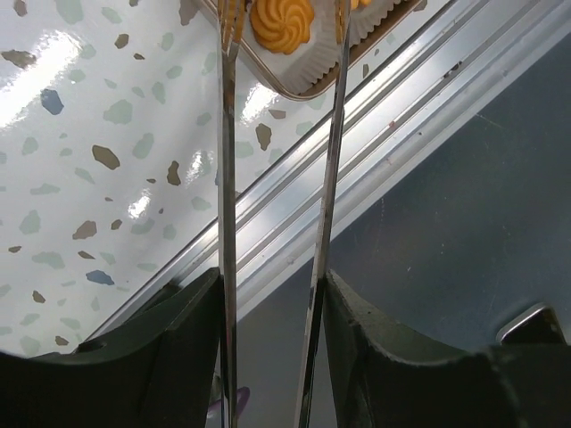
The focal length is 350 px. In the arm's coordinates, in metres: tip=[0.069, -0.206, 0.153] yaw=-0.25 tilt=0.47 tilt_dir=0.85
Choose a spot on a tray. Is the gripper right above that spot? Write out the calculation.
Tray: pixel (256, 62)
Going straight down, the gripper lands at: (237, 174)
Error right in the image ~ 0.013 m
Error up in the image ~ 0.082 m
Image right, in the arm's axes = (cos(yaw), sin(yaw)) = (cos(-0.25), sin(-0.25)) = (0.969, -0.247)
Image up, in the arm's axes = (-sin(yaw), cos(yaw)) = (0.247, 0.969)
Move = error right * image right + error up * image up = 0.013 * (0.969, -0.247) + 0.082 * (0.247, 0.969) = (0.033, 0.076) m
Target = tip + move = (0.069, -0.206) + (0.033, 0.076) = (0.102, -0.130) m
Distance to move = sqrt(0.033**2 + 0.076**2) = 0.083 m
Lined up (within 0.02 m)? 0.083 >= 0.02, so no
